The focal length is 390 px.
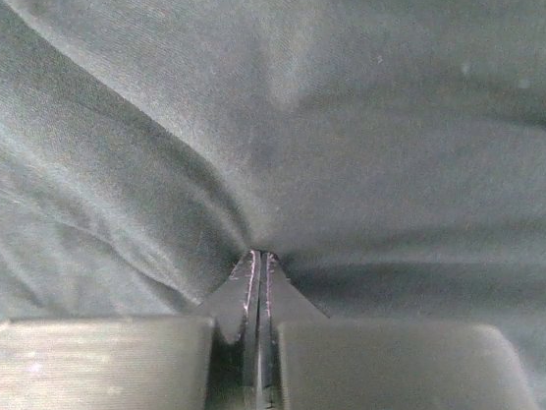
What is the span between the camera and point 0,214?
15.6cm

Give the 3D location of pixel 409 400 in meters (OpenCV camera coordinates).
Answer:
(0.011, 0.016, 0.030)

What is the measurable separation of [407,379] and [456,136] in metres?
0.102

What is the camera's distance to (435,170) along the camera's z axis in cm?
12.0

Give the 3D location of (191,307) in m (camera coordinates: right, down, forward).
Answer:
(-0.033, 0.042, 0.157)

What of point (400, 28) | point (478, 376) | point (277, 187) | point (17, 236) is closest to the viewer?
point (478, 376)

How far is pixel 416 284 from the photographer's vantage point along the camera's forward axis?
138mm

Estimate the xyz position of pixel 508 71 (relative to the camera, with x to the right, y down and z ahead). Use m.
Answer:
(0.064, -0.036, 0.106)

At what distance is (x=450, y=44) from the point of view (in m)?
0.104

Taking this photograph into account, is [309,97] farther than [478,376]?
Yes

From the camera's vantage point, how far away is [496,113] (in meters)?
0.112

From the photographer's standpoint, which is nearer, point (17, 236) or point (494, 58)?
point (494, 58)

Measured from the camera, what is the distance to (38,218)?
0.154m

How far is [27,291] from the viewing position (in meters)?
0.169

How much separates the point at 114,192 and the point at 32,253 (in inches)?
2.51

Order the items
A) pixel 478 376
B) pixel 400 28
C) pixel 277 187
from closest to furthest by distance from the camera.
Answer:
pixel 478 376 → pixel 400 28 → pixel 277 187

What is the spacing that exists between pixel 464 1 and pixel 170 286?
0.445ft

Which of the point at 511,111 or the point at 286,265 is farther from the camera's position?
the point at 286,265

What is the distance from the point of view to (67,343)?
33mm

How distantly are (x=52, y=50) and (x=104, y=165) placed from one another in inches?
1.49

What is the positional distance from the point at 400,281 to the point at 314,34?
0.289 feet

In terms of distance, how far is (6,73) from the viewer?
117mm

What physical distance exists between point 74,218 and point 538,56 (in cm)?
16.1
